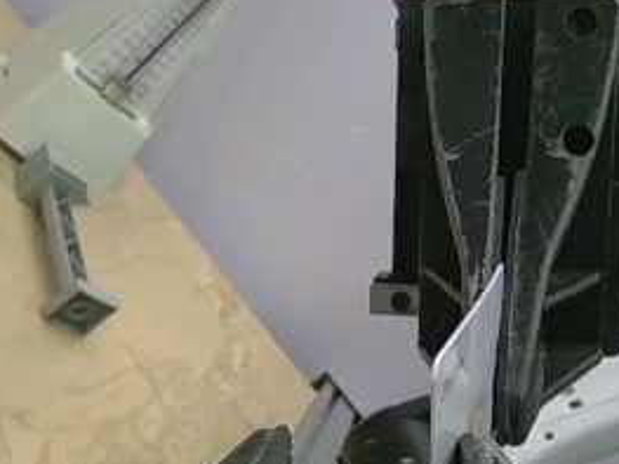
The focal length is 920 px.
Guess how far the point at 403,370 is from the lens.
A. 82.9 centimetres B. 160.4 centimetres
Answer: A
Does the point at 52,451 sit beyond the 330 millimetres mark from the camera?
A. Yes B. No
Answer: A
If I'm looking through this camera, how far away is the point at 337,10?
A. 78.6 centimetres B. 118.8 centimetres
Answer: A
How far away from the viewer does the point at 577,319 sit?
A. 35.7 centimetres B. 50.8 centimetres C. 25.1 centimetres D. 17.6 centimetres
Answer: C
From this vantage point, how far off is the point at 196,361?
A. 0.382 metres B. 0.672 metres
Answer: B
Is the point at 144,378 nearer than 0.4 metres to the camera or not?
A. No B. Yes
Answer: A
